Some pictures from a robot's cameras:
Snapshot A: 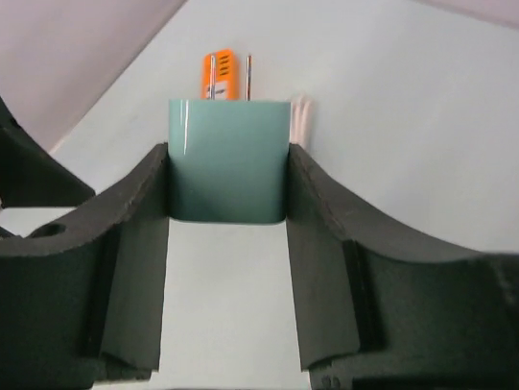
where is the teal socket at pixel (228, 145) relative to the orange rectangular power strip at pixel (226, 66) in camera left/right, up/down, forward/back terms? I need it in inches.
Right 0.1 inches; down 5.5 inches; back 17.5 inches

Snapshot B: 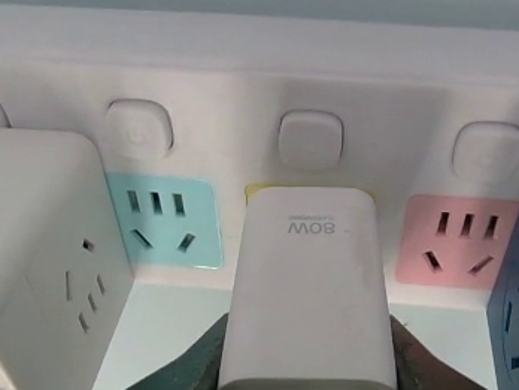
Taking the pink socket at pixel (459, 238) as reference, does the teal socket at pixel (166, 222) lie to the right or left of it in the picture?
Left

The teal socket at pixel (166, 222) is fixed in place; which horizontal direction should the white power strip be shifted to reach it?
Left

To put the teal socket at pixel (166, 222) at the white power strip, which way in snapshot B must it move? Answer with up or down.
Up

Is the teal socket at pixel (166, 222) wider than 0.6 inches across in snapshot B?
Yes

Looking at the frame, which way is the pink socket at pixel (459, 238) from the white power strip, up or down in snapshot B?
Down

